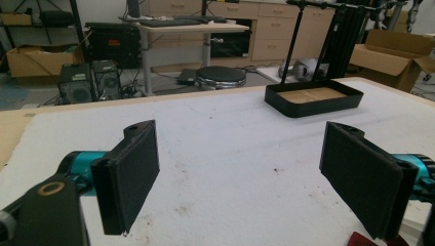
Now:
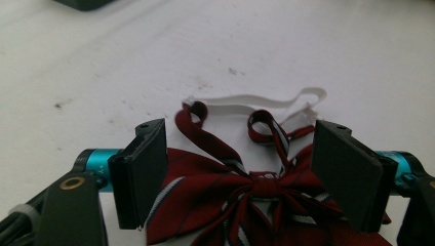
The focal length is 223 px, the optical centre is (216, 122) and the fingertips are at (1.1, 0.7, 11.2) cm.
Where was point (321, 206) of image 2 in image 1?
out of view
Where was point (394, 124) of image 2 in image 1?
out of view
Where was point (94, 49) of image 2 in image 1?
[296, 143]
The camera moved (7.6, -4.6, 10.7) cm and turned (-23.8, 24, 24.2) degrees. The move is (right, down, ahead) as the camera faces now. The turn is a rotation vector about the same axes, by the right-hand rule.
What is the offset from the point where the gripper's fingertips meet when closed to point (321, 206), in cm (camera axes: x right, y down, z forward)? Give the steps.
In image 1: out of view, so can't triangulate
Depth by eye: about 10.2 cm
Right of the camera = (x - centre x) * depth / focal length = (321 - 216) * 10.2 / 223 = 4.8 cm
Down from the camera = (y - centre y) * depth / focal length = (206 - 122) * 10.2 / 223 = 3.8 cm
Offset = (right, down, depth) - fingertips = (4.8, 3.8, 10.2) - (1.1, 0.7, 11.2) = (3.7, 3.1, -1.0) cm
Would the fingertips close on that exact spot? no
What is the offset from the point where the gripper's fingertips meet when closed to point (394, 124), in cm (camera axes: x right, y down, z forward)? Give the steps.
In image 1: out of view, so can't triangulate
Depth by eye: about 16.7 cm
Right of the camera: about 13.5 cm
Down from the camera: about 0.2 cm
Offset = (right, down, depth) - fingertips = (13.5, 0.2, 16.7) - (1.1, 0.7, 11.2) = (12.4, -0.5, 5.5) cm
Would the fingertips close on that exact spot? no
